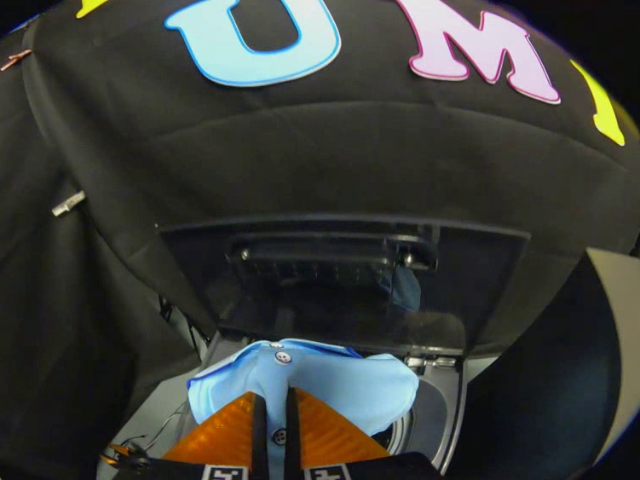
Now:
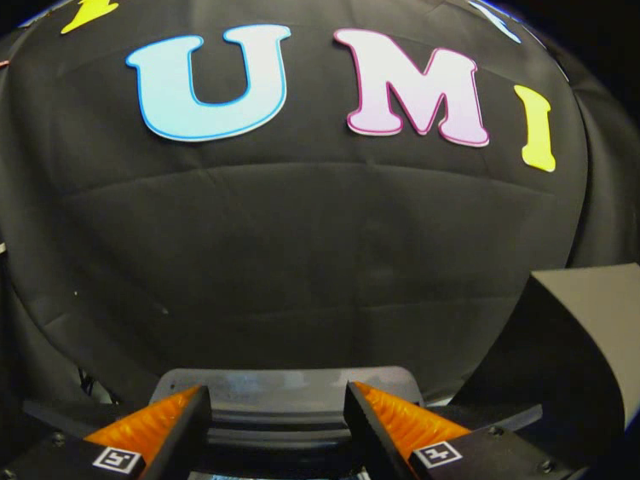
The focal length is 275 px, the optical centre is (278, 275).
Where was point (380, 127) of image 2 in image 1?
[446, 72]
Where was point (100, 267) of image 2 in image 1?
[178, 203]
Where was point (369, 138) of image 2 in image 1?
[435, 82]
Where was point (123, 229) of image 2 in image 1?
[198, 168]
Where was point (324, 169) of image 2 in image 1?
[392, 107]
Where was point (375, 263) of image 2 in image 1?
[447, 203]
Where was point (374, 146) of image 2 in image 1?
[442, 89]
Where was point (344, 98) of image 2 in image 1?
[402, 44]
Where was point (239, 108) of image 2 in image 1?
[295, 53]
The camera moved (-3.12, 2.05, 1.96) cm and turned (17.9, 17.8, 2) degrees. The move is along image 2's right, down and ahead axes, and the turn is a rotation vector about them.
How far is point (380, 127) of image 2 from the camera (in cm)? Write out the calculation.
In image 1: (446, 72)
Lens distortion: too large to triangulate
Depth ≈ 45.2 cm
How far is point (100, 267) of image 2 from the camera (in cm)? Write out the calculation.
In image 1: (178, 203)
Lens distortion: too large to triangulate
Depth ≈ 62.8 cm
